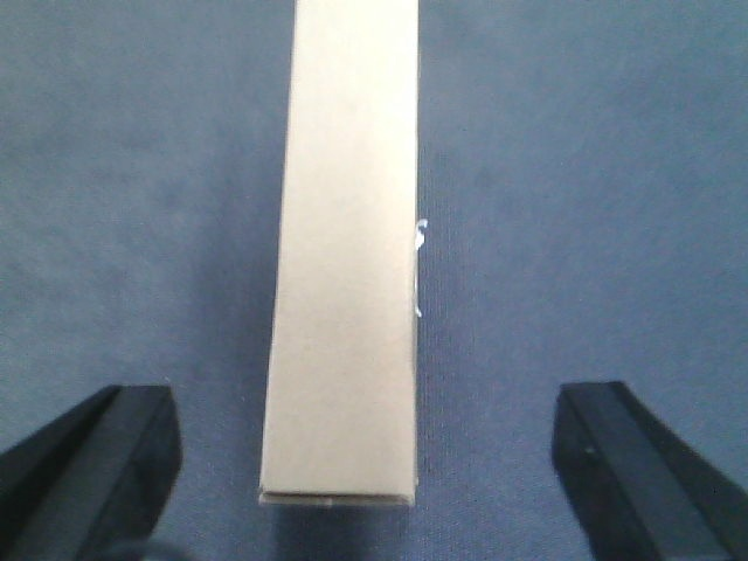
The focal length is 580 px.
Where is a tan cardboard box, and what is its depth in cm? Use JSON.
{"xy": [339, 444], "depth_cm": 19.6}
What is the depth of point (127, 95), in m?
0.430
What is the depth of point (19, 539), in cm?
6.9
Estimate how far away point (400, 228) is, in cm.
22.1
